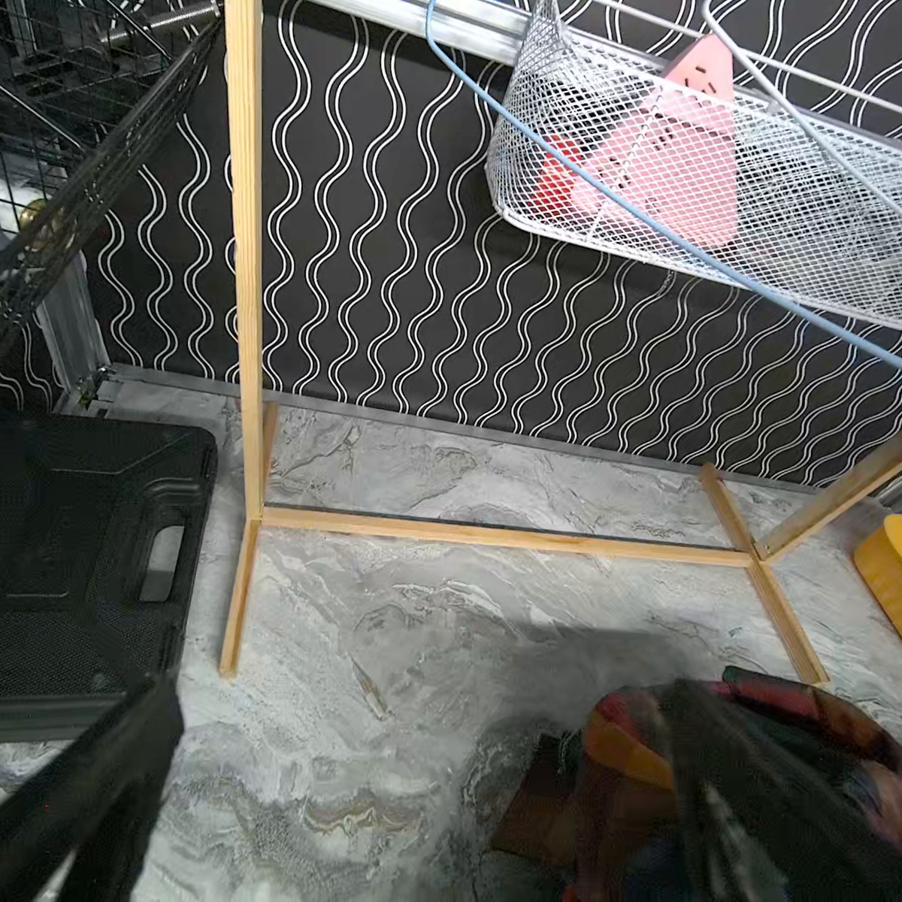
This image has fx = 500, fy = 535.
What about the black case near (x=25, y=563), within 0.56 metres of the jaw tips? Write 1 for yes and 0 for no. 1
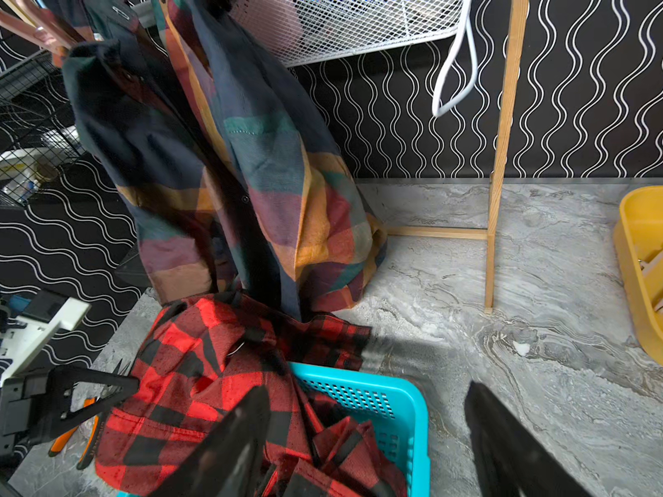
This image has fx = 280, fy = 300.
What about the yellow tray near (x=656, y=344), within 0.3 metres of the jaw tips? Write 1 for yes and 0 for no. 0
